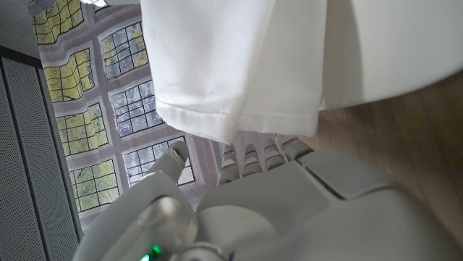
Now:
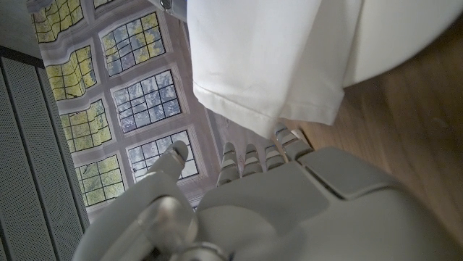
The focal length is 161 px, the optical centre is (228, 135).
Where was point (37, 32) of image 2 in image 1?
[37, 33]
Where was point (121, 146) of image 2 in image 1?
[117, 150]
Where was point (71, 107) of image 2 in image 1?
[68, 110]
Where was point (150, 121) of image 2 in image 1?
[147, 126]
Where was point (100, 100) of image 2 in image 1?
[98, 103]
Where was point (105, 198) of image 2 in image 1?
[99, 203]
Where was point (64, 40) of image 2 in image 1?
[64, 42]
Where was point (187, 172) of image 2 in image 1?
[184, 180]
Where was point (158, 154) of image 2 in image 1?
[153, 159]
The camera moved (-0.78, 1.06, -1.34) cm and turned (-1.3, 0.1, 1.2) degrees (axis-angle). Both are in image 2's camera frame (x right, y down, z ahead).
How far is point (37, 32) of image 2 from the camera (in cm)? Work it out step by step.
Same point in image 1: (37, 33)
Lens distortion: small, but non-square pixels can throw off triangulation
Depth by eye: about 75.8 cm
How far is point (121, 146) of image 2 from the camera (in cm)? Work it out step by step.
Same point in image 1: (117, 150)
Lens distortion: small
Without the rotation = (117, 150) rotated by (1.3, -0.1, -1.2) degrees = (117, 149)
Disparity in x = 117 - 121 = -4 px, too small to triangulate
Depth by eye: about 66.4 cm
